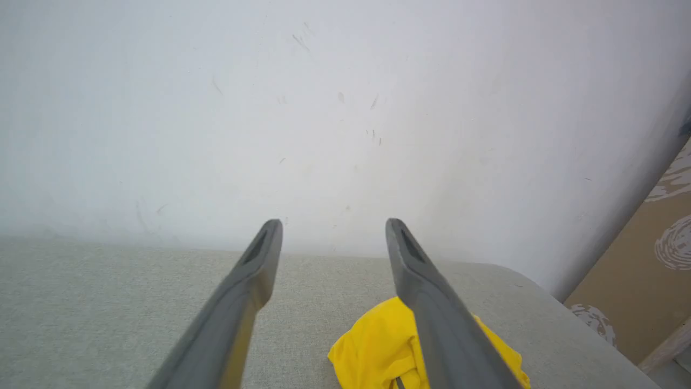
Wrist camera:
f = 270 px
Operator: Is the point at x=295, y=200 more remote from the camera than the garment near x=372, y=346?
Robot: yep
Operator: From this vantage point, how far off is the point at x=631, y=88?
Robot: about 64.0 centimeters
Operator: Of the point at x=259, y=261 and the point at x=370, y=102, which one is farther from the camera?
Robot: the point at x=370, y=102
